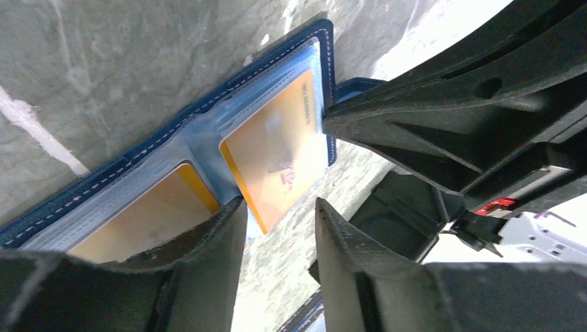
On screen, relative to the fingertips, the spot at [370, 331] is lower.
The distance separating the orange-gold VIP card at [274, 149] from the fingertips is 3 centimetres.
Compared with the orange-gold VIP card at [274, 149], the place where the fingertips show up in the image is lower.
